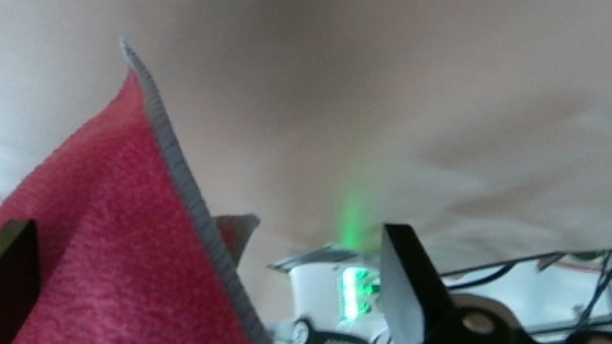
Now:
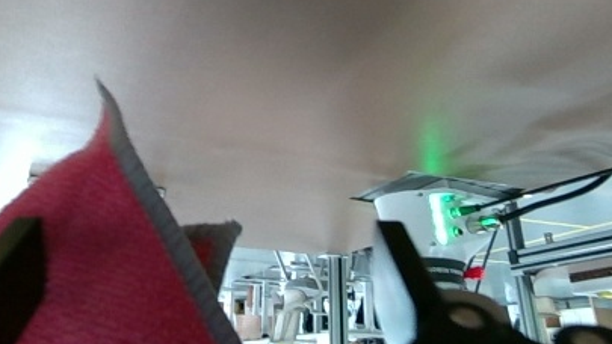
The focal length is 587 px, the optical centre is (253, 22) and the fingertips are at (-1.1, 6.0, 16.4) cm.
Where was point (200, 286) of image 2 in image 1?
[225, 266]
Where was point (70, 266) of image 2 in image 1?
[95, 236]
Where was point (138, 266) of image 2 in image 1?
[167, 241]
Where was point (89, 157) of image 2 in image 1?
[120, 122]
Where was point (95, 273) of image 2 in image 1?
[123, 245]
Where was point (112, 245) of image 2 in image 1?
[140, 217]
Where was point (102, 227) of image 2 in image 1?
[130, 196]
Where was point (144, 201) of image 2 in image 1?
[176, 178]
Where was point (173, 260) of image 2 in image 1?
[201, 239]
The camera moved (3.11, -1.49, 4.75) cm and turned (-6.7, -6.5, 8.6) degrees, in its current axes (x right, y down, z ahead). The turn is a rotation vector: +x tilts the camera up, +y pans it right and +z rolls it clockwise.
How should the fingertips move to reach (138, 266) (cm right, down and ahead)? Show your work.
Match in image 1: (167, 241)
Lens distortion: small
Corrected for the turn = (167, 241) rotated by (6.7, 6.5, -8.6) degrees = (263, 170)
Shift in x = 263 - 138 = 125 px
Pixels from centre = 263 - 253 = 10 px
Depth = (focal length · move right - pixels from centre · move ahead) / shift = (587 · 3.11 - 10 · 4.75) / 125 = (1825.57 - 47.5) / 125 = 1778.07 / 125 = 14.2 cm
Right of the camera = (x - centre x) · depth / focal length = (138 - 253) · 14.2 / 587 = -2.8 cm
Down from the camera = (y - centre y) · depth / focal length = (266 - 22) · 14.2 / 587 = 5.9 cm
From the fingertips = (right, down, depth) - fingertips = (-2.8, 5.9, 14.2) - (-1.1, 6.0, 16.4) = (-1.7, -0.1, -2.2) cm
If I closed now, would that point be between the fingertips? yes
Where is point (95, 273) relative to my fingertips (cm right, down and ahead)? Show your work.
Match in image 1: (123, 245)
Lens distortion: small
Corrected for the turn = (123, 245) rotated by (6.7, 6.5, -8.6) degrees = (223, 178)
Shift in x = 223 - 95 = 128 px
Pixels from centre = 223 - 253 = -30 px
Depth = (focal length · move right - pixels from centre · move ahead) / shift = (587 · 3.11 - (-30) · 4.75) / 128 = (1825.57 - (-142.5)) / 128 = 1968.07 / 128 = 15.4 cm
Right of the camera = (x - centre x) · depth / focal length = (95 - 253) · 15.4 / 587 = -4.1 cm
Down from the camera = (y - centre y) · depth / focal length = (273 - 22) · 15.4 / 587 = 6.6 cm
From the fingertips = (right, down, depth) - fingertips = (-4.1, 6.6, 15.4) - (-1.1, 6.0, 16.4) = (-3.0, 0.6, -1.0) cm
If I closed now, would that point be between the fingertips? maybe
